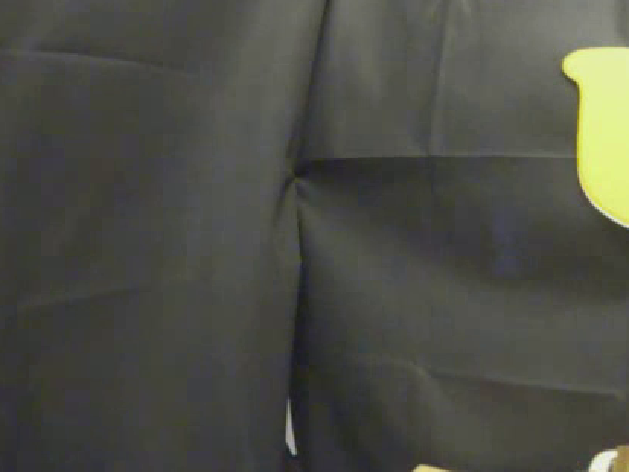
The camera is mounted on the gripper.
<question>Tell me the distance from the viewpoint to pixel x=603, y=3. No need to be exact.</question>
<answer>Approximately 63 cm.</answer>
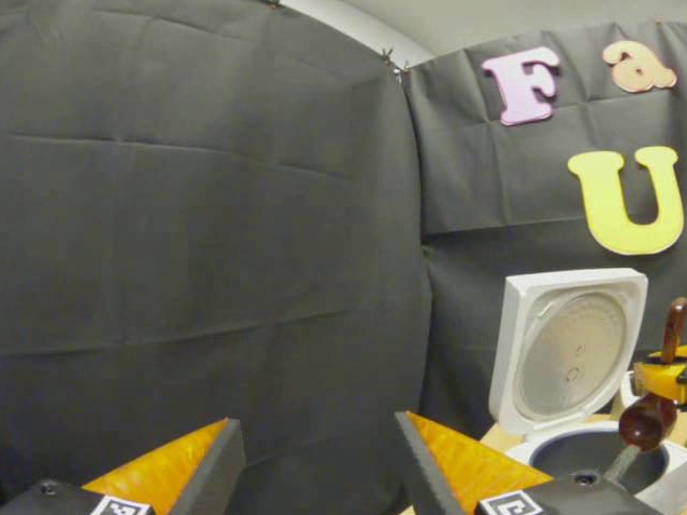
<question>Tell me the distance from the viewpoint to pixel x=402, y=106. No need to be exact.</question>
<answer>Approximately 129 cm.</answer>
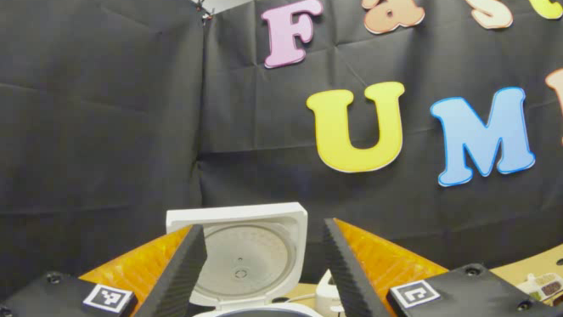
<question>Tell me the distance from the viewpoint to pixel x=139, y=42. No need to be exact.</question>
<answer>Approximately 93 cm.</answer>
